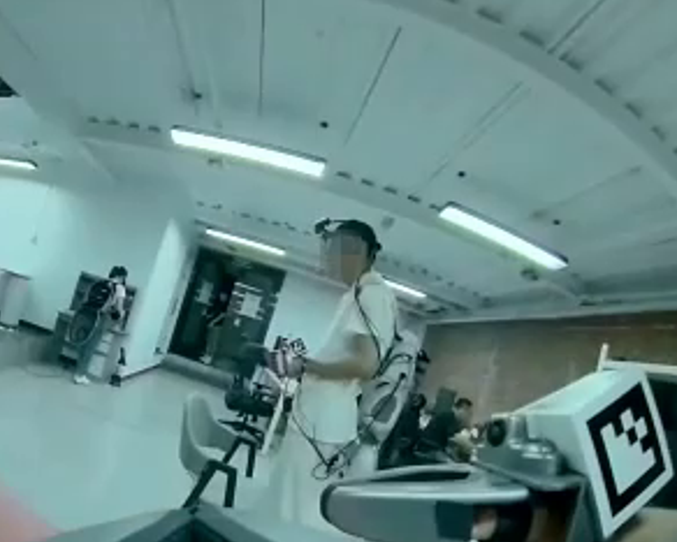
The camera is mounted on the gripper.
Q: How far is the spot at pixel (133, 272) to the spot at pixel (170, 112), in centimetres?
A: My estimate is 204.4 cm.
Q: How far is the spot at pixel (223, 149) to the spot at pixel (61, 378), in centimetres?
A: My estimate is 286.4 cm.
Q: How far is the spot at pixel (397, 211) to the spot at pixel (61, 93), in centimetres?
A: My estimate is 333.4 cm.
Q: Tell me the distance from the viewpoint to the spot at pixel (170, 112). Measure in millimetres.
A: Its depth is about 2835 mm.
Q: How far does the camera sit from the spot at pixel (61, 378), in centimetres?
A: I'd say 273.6 cm.
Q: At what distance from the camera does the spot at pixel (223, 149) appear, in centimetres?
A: Close to 253.2 cm.
